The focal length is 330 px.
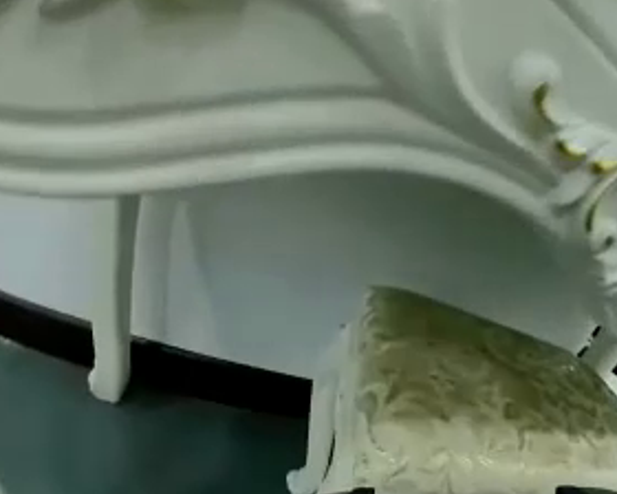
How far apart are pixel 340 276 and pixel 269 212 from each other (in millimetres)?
148

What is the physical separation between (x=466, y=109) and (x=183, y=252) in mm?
544

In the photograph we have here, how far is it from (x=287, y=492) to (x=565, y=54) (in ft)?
2.17

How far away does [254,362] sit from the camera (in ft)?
2.12

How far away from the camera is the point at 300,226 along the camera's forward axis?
0.54m

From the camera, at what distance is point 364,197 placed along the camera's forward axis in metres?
0.51

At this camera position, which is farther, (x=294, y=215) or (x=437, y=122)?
(x=294, y=215)

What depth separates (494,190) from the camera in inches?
3.45

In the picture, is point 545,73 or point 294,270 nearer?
point 545,73

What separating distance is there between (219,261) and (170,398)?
312 mm

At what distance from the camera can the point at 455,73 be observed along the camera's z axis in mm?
74

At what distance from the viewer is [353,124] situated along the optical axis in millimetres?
79

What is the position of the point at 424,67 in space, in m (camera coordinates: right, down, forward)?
(0.023, -0.042, 0.074)

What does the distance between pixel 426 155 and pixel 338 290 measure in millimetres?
502

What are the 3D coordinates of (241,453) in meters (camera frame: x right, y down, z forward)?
(-0.151, 0.362, 0.580)

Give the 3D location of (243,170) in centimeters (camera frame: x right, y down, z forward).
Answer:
(-1.5, -1.7, 8.3)

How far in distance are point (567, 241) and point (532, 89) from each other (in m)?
0.05

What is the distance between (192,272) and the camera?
57.9 cm

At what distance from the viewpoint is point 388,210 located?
51.0 cm

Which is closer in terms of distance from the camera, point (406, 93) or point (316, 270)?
point (406, 93)

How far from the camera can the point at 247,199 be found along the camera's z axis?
53.0 centimetres
